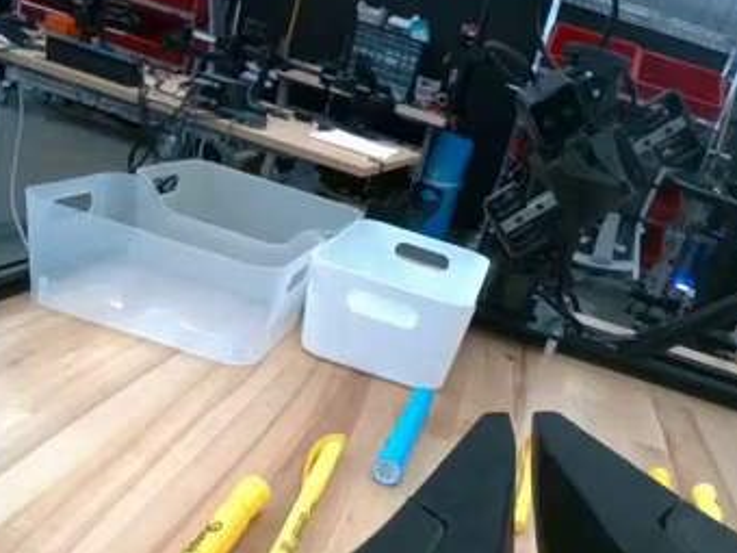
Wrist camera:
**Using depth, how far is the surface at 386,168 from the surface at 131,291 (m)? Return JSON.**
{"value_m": 1.60}

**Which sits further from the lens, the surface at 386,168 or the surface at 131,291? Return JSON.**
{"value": "surface at 386,168"}

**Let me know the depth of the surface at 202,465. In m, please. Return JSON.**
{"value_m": 0.41}

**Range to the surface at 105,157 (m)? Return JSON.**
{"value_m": 3.87}

